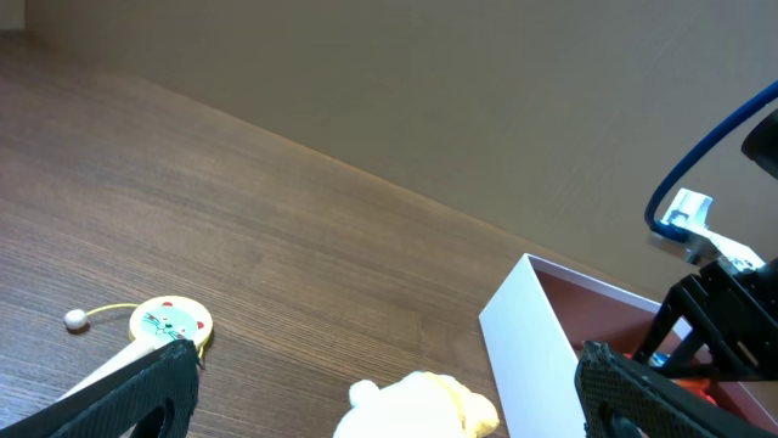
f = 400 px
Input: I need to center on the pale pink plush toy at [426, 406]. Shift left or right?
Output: Right.
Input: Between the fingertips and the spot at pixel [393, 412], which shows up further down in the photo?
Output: The spot at pixel [393, 412].
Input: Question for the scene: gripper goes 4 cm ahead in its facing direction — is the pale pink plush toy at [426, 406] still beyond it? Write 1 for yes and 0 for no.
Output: 1
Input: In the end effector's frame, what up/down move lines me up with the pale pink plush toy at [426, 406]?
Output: Down 11.3 cm.
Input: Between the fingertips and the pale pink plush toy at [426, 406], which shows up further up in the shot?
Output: The fingertips.
